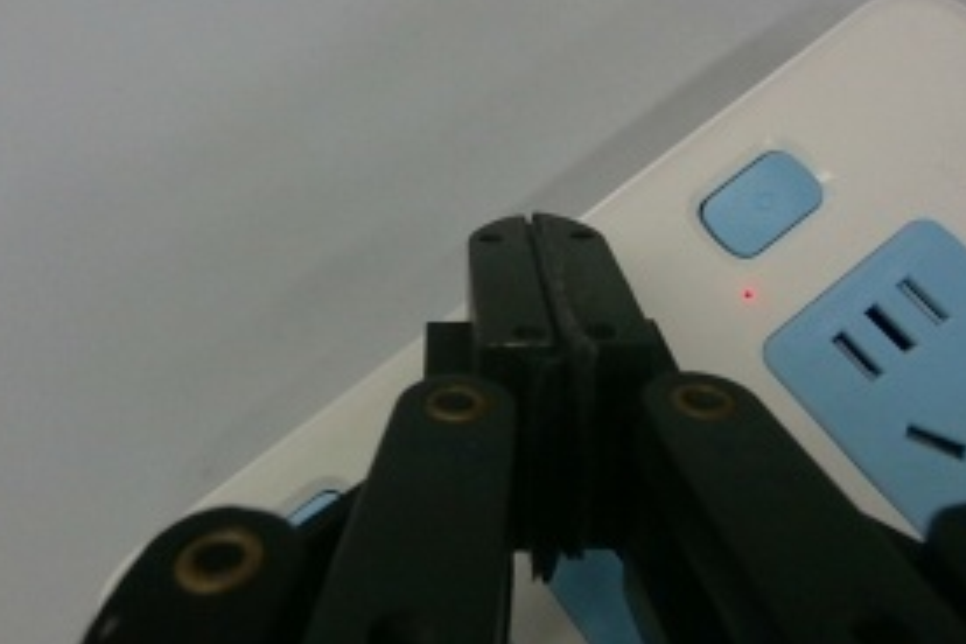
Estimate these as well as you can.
Could you tell me the width of the blue button seen at (771, 197) in mm? Number only.
11
What's the biggest dimension of the blue button seen at (771, 197) in mm? Number only.
18
Depth estimate for the blue button seen at (771, 197), please. Give it in mm. Number only.
118
